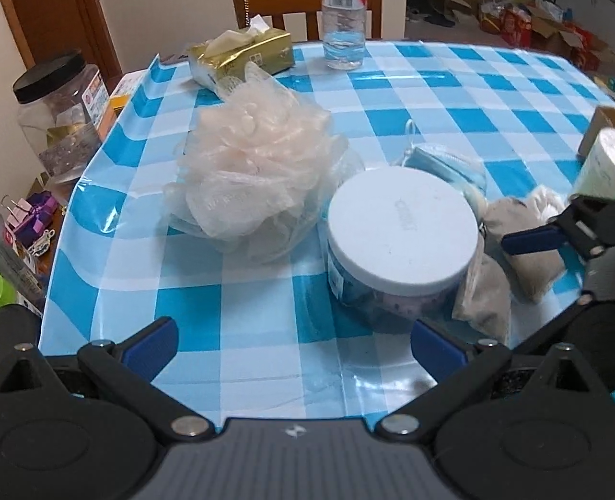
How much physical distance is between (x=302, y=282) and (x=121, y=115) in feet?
1.045

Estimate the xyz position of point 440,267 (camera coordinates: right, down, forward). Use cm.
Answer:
(7.5, 1.0, 19.3)

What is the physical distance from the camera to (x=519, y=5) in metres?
2.275

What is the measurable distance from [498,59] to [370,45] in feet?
0.797

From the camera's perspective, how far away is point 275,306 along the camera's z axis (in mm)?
261

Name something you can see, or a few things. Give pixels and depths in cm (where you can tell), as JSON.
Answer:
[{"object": "black-lidded container", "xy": [60, 115], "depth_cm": 29.2}, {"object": "table", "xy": [515, 72], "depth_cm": 49.5}, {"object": "pink mesh sponge", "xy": [251, 154]}, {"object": "tissue pack", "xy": [242, 55]}]

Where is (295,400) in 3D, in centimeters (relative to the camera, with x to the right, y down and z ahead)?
(-0.8, 9.7, 21.8)

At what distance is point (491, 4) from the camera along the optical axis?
2566 millimetres

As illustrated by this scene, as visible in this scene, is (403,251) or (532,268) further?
(532,268)

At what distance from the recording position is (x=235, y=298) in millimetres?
266

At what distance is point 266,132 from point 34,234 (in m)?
0.283

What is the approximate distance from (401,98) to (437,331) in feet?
1.294

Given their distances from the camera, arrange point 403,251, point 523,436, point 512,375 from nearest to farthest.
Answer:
point 523,436 < point 512,375 < point 403,251

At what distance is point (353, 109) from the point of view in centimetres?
41.3

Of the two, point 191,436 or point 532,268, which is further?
point 532,268

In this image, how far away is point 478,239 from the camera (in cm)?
22.0

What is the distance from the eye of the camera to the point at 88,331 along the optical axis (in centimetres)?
23.3

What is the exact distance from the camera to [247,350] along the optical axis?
24.1 centimetres
